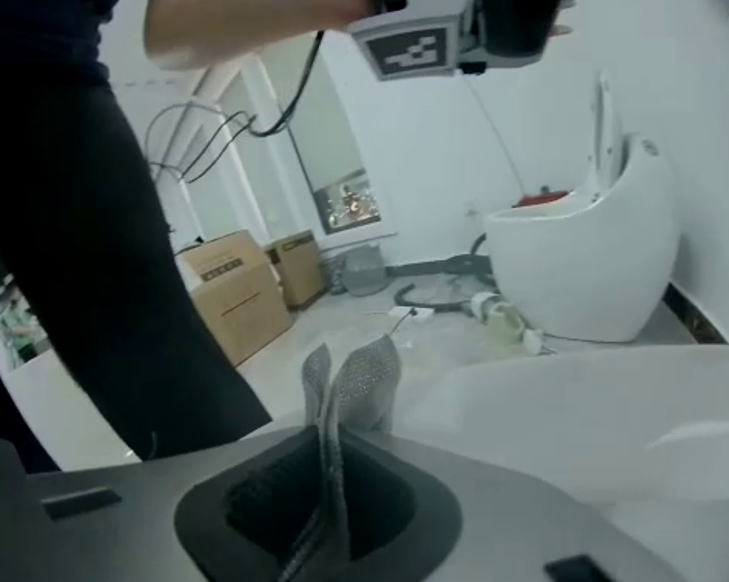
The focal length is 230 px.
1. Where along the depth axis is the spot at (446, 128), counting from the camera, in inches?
53.6in
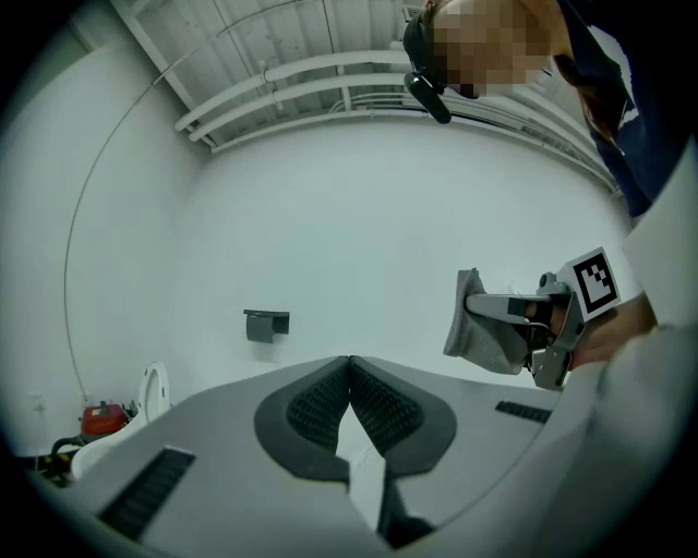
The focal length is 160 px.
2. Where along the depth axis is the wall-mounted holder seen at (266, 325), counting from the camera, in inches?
25.8in
